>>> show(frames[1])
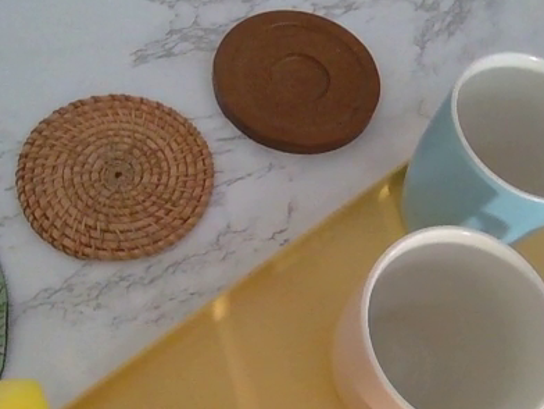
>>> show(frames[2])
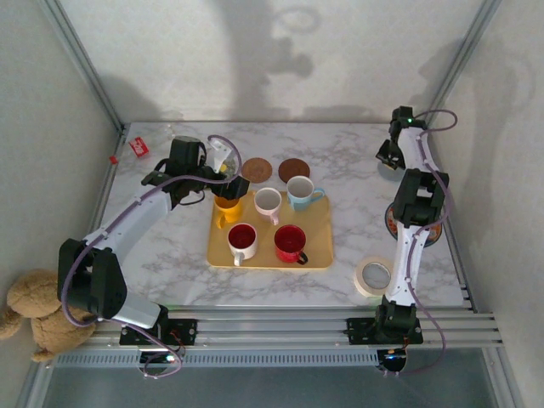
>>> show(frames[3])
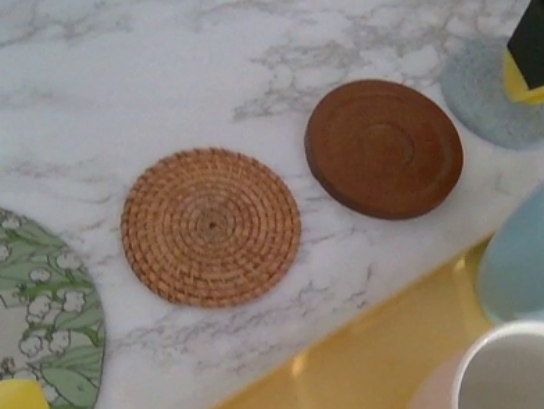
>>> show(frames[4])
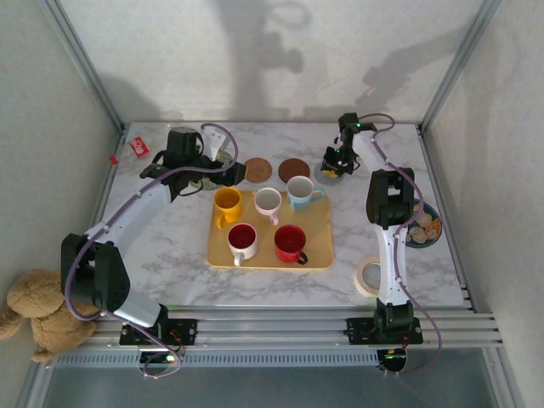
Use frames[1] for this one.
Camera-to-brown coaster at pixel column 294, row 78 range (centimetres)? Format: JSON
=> {"result_cm": 35.5}
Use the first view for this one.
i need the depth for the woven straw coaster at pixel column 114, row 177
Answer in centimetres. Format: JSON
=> {"result_cm": 30.7}
